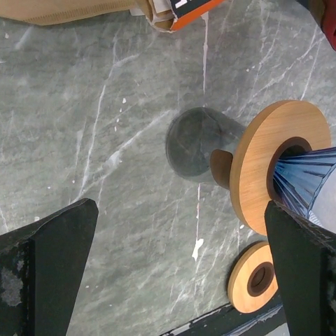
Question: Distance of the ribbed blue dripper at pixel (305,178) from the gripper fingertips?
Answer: 4.2 in

